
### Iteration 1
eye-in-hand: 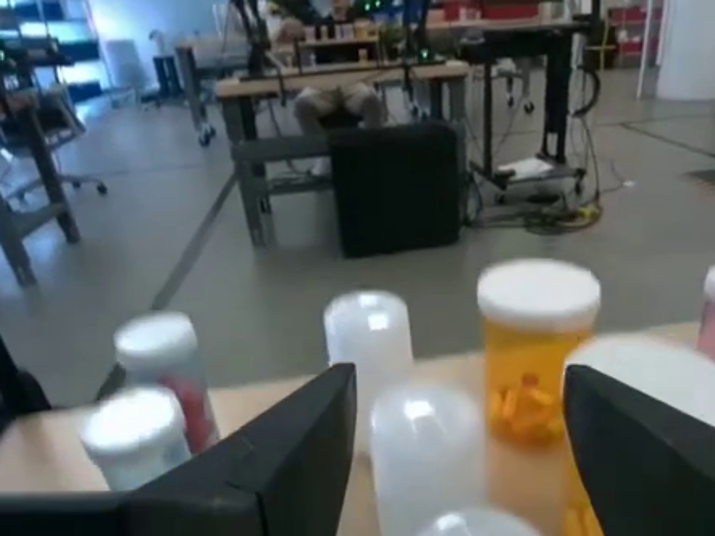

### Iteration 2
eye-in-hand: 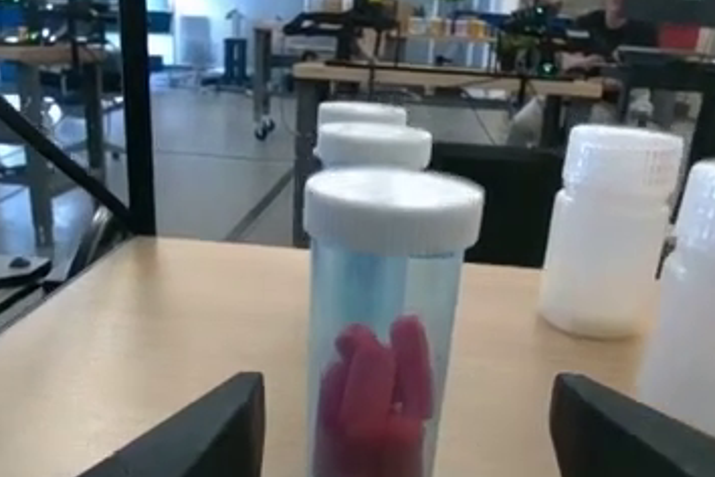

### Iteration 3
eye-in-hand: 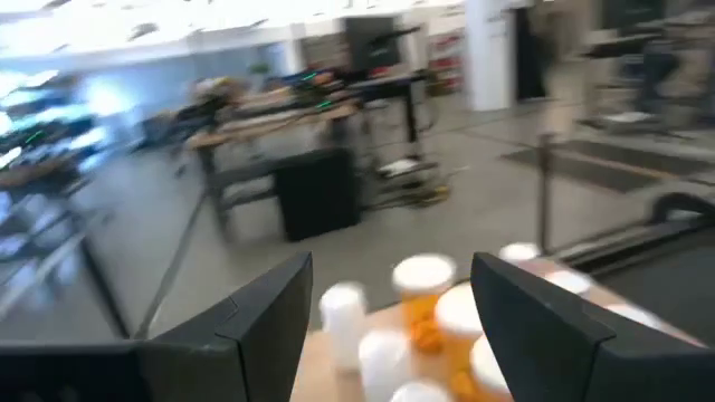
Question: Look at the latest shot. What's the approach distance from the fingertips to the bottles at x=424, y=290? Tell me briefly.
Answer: 5.0 inches from the fingertips.

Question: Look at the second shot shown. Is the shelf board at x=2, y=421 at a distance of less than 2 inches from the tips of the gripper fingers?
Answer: No.

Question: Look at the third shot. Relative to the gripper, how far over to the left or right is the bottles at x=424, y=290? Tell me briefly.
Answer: About 1.4 inches to the right.

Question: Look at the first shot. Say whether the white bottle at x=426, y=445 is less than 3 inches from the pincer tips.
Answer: Yes.

